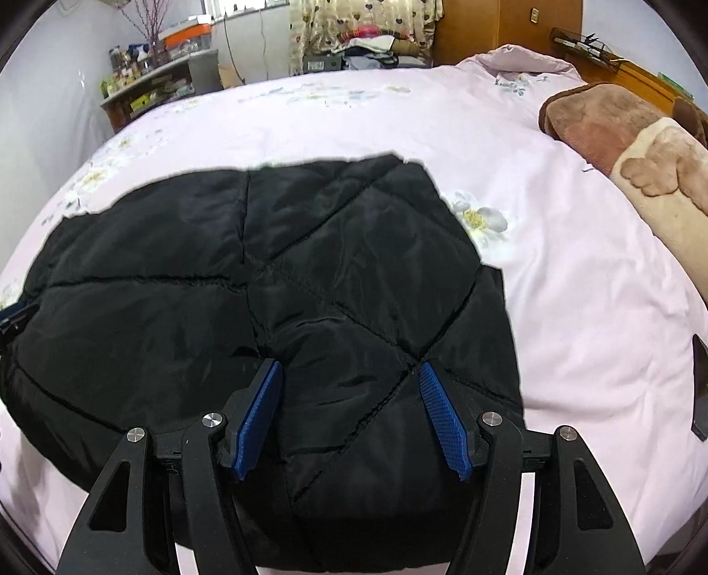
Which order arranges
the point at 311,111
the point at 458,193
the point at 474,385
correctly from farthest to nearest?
the point at 311,111
the point at 458,193
the point at 474,385

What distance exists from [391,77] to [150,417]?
1013mm

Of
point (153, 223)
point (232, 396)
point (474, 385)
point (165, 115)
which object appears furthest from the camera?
point (165, 115)

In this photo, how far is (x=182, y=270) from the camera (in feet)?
0.43

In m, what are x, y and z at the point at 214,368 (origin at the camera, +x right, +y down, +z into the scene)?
(-0.062, 0.036, 0.110)

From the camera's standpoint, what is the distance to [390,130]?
16.33 inches

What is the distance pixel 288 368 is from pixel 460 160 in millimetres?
366

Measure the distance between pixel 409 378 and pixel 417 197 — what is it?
4.44 inches

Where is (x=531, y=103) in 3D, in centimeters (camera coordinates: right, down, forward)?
(57.1, -59.4, 60.4)

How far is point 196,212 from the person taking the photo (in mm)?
152

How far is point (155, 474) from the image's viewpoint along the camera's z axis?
4.9 cm

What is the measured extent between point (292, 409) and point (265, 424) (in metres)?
0.02

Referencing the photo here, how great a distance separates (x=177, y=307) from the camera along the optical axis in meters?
0.12

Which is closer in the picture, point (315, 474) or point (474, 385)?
point (315, 474)

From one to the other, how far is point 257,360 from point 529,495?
18.9 centimetres

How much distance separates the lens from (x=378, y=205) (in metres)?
0.16

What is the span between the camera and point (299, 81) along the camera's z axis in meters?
0.73

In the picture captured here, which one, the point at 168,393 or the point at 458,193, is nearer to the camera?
the point at 168,393

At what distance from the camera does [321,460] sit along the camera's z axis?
0.309 feet

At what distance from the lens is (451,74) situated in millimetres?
780

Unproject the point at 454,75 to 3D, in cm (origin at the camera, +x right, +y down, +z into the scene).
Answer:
(38.3, -80.9, 77.5)

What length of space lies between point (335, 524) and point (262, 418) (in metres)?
0.06

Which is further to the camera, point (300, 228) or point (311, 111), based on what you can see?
point (311, 111)
